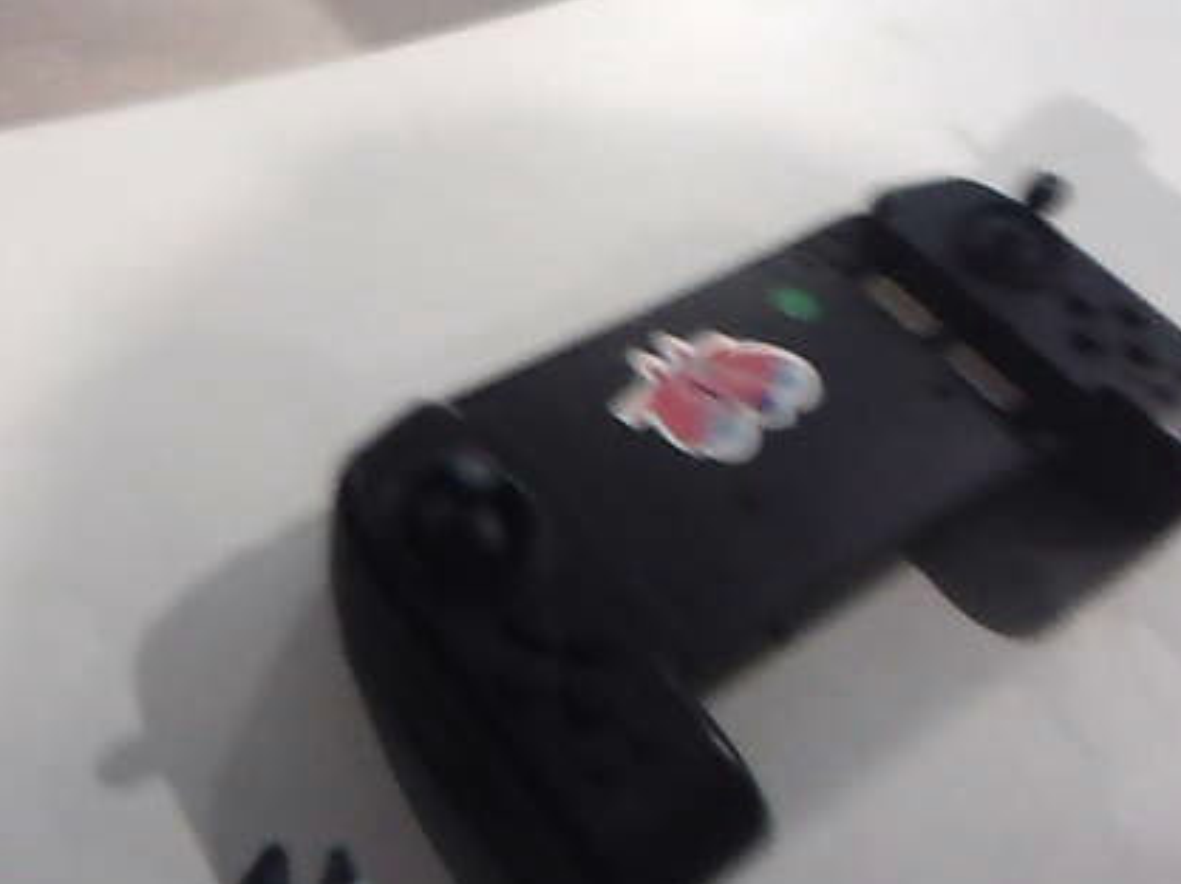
Would you mind estimating how wide the red cartoon sticker near (712, 392) is (cm)?
Answer:
3.9
Let me check the distance from the red cartoon sticker near (712, 392) to the green light near (791, 301). Give it in cm.
Answer:
4.0
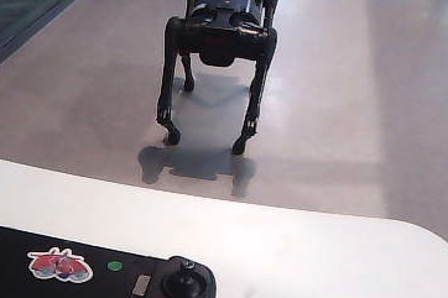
Let me check the distance from the small black four-legged robot dog near (224, 29) to the red cartoon sticker near (57, 263). Give it in cm.
Answer:
130.4
